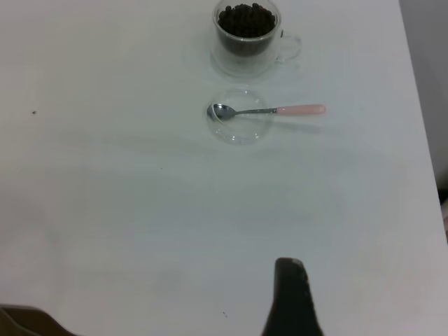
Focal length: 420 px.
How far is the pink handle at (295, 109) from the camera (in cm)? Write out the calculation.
Actual size ≈ 6.1 cm
Edge pixels: (276, 111), (325, 108)
Size in pixels = √((325 - 276)² + (111 - 108)²) = 49 px
Distance = focal length · actual size / size in pixels = 420 · 6.1 / 49 = 52.3 cm
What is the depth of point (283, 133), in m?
0.546
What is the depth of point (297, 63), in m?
0.602
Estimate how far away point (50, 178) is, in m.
0.501
